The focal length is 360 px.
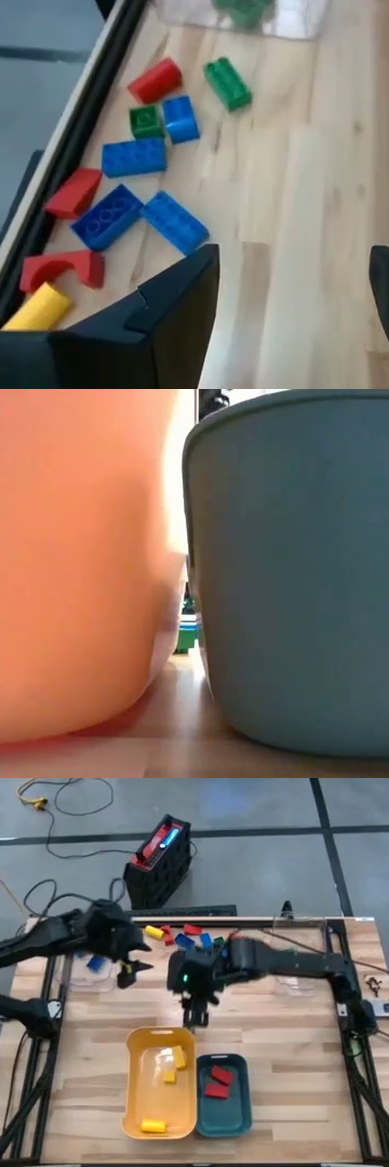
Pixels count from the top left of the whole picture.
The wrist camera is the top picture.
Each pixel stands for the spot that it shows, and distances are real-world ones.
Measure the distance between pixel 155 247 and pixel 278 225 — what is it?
0.123 metres

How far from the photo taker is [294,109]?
407 mm

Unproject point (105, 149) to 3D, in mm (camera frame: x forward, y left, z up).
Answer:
(403, 91, 48)

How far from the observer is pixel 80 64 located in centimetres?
175.4

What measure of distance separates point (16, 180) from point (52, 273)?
1.303m

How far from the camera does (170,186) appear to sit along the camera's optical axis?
39.4cm

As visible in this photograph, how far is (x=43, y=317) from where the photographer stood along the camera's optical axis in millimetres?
335

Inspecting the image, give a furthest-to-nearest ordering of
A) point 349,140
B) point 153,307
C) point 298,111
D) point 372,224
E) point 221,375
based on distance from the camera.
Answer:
point 298,111 → point 349,140 → point 372,224 → point 221,375 → point 153,307

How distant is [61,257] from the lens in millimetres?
349

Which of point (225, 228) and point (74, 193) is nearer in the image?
point (225, 228)

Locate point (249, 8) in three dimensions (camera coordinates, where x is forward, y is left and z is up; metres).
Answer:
(0.451, -0.070, 0.236)

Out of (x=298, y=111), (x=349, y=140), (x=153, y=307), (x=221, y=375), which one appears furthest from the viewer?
(x=298, y=111)

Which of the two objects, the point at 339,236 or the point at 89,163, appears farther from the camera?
the point at 89,163

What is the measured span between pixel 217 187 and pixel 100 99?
0.185 metres

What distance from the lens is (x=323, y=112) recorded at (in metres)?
0.397

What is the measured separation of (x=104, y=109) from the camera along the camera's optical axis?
1.498ft

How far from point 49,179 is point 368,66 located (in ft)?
1.268

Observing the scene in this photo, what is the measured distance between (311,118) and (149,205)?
0.666ft

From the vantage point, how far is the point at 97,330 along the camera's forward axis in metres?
0.061

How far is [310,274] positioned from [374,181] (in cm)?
12.1

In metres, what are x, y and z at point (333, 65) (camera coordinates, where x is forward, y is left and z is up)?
(0.423, -0.171, 0.160)

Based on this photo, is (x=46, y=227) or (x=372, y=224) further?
(x=46, y=227)

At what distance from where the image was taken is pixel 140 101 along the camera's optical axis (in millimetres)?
437
